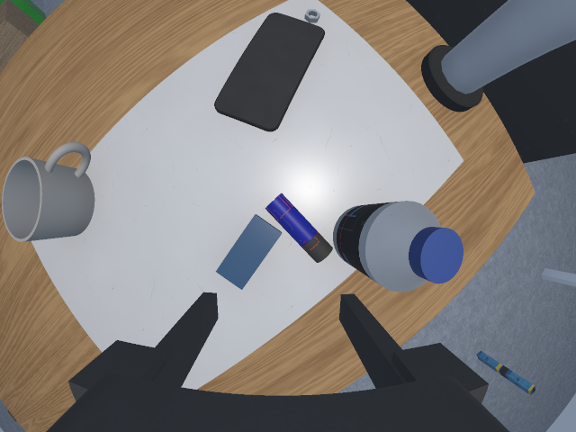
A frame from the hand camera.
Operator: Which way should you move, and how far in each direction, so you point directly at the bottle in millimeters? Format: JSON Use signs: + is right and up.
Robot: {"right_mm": 69, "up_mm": 33}
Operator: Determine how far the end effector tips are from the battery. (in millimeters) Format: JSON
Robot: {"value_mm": 102}
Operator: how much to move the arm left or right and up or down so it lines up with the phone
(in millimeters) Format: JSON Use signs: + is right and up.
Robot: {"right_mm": -10, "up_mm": 194}
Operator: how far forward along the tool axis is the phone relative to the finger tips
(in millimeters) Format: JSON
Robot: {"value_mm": 109}
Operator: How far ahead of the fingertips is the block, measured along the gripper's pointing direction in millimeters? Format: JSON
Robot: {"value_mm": 94}
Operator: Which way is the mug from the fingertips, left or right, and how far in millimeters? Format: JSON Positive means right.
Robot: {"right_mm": -208}
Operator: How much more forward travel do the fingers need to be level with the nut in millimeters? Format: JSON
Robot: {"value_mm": 112}
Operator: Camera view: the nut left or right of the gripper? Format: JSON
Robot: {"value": "right"}
